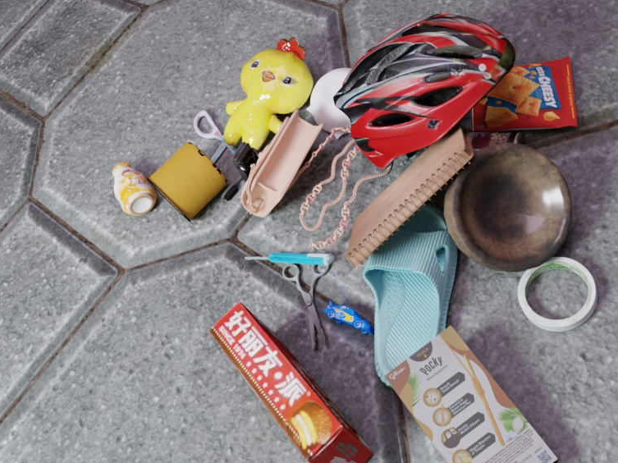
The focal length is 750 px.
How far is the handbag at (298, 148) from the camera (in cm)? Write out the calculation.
Edges: (318, 127), (253, 215)
True size ≈ 17.0 cm
Apparent size = √((318 - 253)² + (215 - 127)²) = 109 px
Depth = focal length · true size / apparent size = 750 · 17.0 / 109 = 117.0 cm
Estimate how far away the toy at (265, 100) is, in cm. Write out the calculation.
Edges: (304, 51), (223, 135)
True size ≈ 19.8 cm
Apparent size = √((304 - 223)² + (135 - 51)²) = 117 px
Depth = focal length · true size / apparent size = 750 · 19.8 / 117 = 126.9 cm
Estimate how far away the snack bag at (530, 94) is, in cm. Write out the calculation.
Edges: (471, 112), (575, 101)
True size ≈ 15.3 cm
Apparent size = √((575 - 471)² + (112 - 101)²) = 105 px
Depth = focal length · true size / apparent size = 750 · 15.3 / 105 = 109.3 cm
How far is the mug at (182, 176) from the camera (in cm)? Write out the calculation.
Edges: (167, 159), (209, 203)
True size ≈ 9.9 cm
Apparent size = √((209 - 167)² + (203 - 159)²) = 61 px
Depth = focal length · true size / apparent size = 750 · 9.9 / 61 = 121.7 cm
